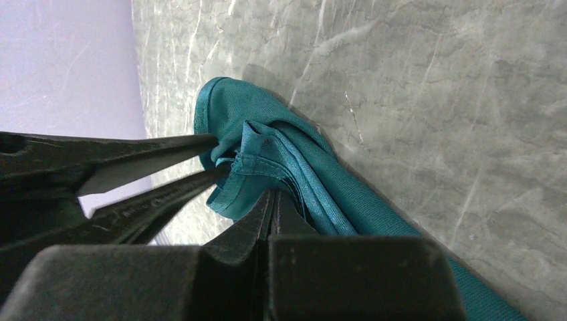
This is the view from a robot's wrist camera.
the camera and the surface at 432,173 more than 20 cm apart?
No.
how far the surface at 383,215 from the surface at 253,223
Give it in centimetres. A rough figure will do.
5
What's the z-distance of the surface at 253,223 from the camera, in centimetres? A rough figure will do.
10
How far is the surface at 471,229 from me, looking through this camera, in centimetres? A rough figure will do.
8
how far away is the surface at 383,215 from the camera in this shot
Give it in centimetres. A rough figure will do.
10
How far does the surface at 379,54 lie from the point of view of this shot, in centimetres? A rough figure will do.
10
